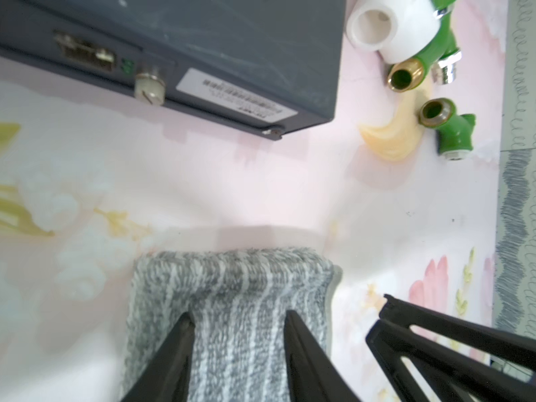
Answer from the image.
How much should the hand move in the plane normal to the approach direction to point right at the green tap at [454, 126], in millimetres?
right by 212, up by 46
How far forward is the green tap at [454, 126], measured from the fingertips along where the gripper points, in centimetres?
16.5
